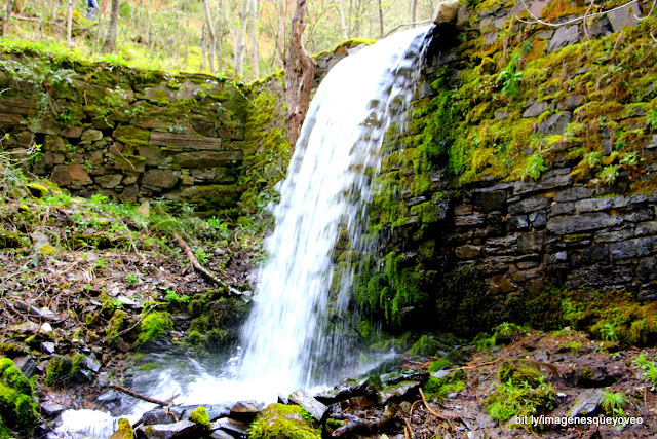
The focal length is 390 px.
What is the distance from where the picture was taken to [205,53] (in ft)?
41.4

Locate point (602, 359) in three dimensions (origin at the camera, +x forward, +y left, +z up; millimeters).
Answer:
(2406, -1680, -857)

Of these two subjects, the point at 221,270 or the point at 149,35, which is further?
the point at 149,35

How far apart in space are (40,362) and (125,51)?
9.18 m

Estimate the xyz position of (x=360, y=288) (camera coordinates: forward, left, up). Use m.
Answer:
(3.99, -0.33, -0.70)

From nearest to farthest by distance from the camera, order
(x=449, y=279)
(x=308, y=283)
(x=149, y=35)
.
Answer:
(x=449, y=279)
(x=308, y=283)
(x=149, y=35)

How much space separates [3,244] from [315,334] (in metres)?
3.29

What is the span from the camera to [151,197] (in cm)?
657

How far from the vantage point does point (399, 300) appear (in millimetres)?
3682

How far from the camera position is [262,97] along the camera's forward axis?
708cm

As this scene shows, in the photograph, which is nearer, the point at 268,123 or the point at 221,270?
the point at 221,270

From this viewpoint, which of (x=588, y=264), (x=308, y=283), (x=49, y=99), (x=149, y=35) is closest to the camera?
(x=588, y=264)

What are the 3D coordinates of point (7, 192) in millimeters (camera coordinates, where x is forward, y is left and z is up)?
(4609, 3774, 314)

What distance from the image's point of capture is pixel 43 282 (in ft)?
11.9

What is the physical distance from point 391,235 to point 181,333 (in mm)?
2298

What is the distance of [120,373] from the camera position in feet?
10.1

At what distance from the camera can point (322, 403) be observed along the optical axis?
2.35m

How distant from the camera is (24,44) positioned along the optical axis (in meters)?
6.15

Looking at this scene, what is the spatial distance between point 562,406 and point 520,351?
2.47 feet

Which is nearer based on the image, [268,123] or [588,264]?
[588,264]

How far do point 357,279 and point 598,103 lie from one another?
254 cm

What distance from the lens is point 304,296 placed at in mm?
4254

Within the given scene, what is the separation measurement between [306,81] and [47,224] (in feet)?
12.7
